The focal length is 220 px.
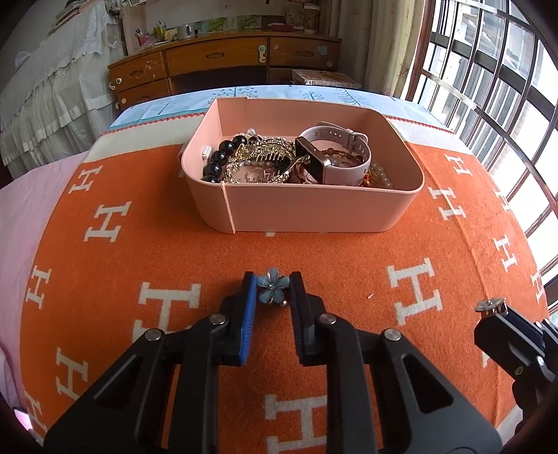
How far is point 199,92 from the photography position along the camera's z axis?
335 mm

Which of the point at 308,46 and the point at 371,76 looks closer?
the point at 371,76

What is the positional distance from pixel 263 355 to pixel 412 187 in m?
0.159

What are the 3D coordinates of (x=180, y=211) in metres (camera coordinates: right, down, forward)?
(-0.077, -0.007, 0.166)

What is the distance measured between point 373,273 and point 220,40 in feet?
3.479

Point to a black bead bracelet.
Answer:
(219, 157)

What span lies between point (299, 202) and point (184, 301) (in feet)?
0.316

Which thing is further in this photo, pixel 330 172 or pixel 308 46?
pixel 308 46

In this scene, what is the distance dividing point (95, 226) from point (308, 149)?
20.7 centimetres

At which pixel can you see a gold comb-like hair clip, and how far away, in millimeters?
(265,153), 185 millimeters

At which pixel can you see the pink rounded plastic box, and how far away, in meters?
[314, 212], 0.137 meters

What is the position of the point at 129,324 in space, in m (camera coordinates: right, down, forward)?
(-0.097, 0.071, 0.108)

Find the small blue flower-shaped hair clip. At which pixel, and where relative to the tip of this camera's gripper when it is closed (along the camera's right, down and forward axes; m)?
(272, 287), offset (0.000, 0.005, -0.012)

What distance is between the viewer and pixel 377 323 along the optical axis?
0.373 ft

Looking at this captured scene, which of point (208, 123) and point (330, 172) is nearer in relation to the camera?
point (330, 172)

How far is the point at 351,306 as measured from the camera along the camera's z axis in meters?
0.122

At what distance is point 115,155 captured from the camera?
0.220 m

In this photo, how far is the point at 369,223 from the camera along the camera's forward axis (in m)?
0.146

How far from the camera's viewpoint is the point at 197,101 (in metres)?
0.307

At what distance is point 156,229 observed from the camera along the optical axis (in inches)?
6.05

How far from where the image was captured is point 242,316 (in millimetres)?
82

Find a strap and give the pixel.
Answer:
(331, 153)
